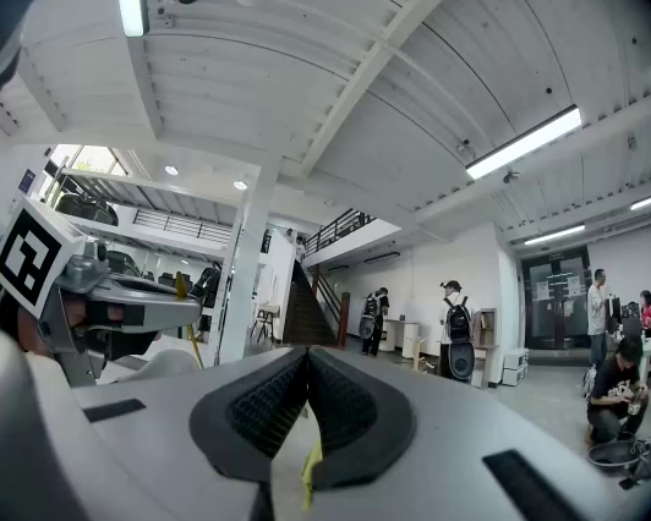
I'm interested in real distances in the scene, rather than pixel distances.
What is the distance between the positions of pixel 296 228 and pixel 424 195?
4.904 metres

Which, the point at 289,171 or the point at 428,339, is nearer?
the point at 289,171

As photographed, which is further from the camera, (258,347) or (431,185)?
(258,347)

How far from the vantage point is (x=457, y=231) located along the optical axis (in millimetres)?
3458

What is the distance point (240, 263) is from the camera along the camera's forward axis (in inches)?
66.48

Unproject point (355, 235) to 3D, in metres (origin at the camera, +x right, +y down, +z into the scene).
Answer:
(0.767, -0.639, 4.667)

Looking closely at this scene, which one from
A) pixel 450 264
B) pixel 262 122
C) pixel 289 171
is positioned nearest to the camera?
pixel 262 122

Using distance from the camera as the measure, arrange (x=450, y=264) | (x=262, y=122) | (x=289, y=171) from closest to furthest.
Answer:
1. (x=262, y=122)
2. (x=289, y=171)
3. (x=450, y=264)

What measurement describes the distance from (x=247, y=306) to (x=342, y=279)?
5.216m

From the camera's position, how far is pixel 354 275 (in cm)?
631.9

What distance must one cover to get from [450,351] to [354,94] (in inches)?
117.26

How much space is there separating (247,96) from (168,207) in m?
1.346

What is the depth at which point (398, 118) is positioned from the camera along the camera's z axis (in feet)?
4.842

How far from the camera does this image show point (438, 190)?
2415 millimetres

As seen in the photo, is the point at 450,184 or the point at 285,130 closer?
the point at 285,130

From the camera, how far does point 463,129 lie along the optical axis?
1.397 meters

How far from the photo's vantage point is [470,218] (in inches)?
115.34

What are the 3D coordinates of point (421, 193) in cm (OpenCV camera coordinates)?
(146.4, -100.7, 257.2)

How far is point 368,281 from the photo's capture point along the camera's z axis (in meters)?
5.661

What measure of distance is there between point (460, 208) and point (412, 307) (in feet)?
8.046

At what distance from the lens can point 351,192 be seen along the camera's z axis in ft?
8.472

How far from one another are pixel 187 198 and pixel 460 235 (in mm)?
4468

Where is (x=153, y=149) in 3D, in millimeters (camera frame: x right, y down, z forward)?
(-2149, -1424, 1574)
